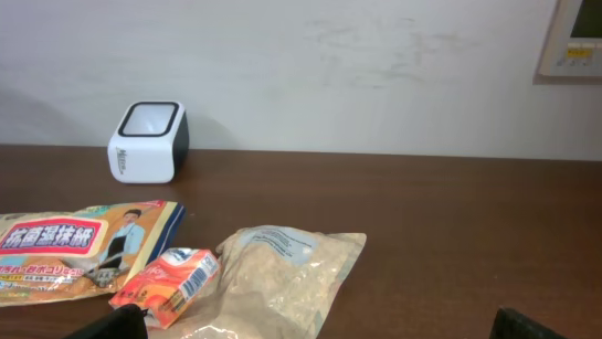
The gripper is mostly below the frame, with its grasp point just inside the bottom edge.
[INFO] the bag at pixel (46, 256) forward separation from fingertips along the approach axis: 20 centimeters
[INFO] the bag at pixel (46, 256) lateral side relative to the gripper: Left
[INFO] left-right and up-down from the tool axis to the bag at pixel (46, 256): 25 centimeters left, then 12 centimeters down
